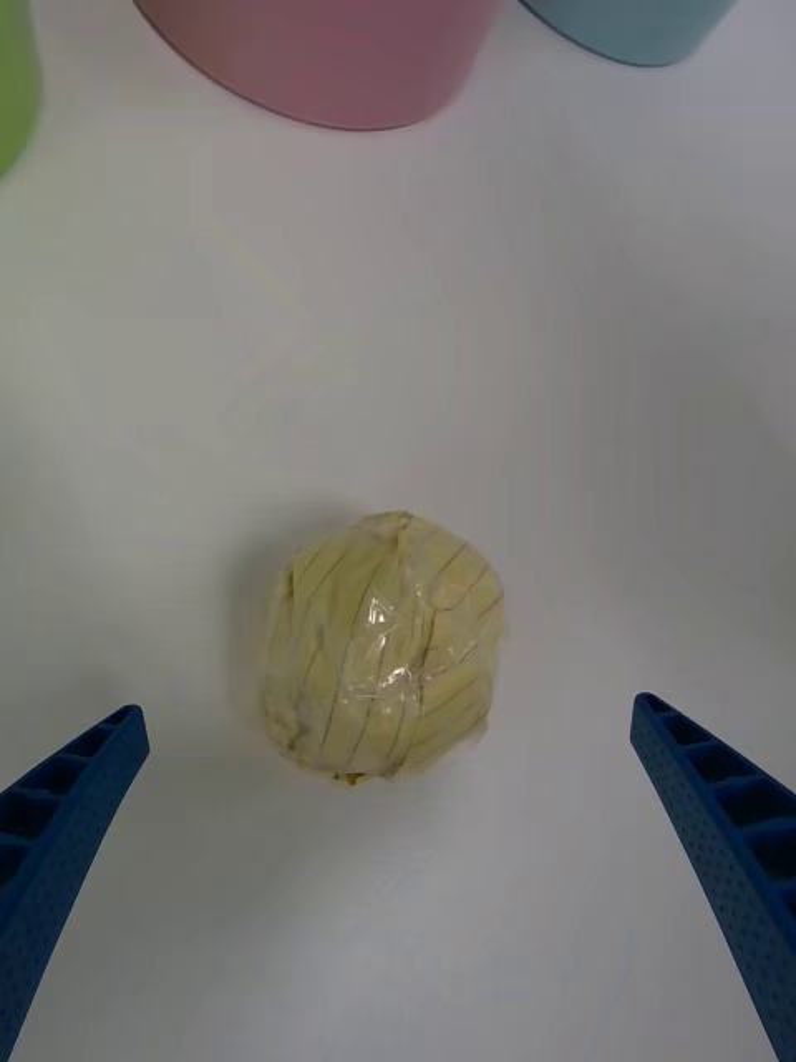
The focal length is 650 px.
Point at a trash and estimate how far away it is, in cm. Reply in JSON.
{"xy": [385, 644], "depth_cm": 14.2}
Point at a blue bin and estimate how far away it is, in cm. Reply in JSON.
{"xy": [634, 25], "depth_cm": 30.2}
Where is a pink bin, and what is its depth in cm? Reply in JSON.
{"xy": [322, 58], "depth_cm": 22.2}
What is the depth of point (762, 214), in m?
0.326
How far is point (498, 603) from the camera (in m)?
0.167
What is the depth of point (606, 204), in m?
0.290
